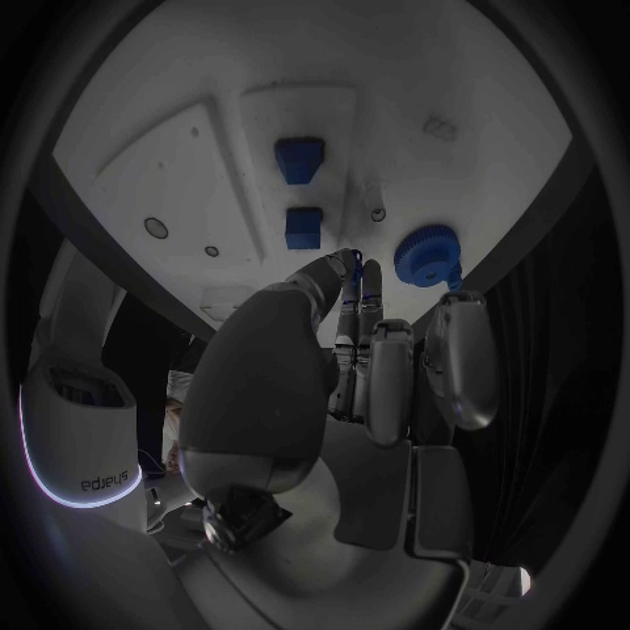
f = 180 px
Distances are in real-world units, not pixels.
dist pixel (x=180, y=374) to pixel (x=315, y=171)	159.5 centimeters
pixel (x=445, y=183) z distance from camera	8.6 centimeters
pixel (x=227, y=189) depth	8.9 centimeters
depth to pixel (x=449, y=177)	8.3 centimeters
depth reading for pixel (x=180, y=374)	115.7 centimeters
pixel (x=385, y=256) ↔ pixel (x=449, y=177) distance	8.0 centimeters
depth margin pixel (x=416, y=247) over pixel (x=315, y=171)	5.0 centimeters
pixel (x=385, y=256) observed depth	15.5 centimeters
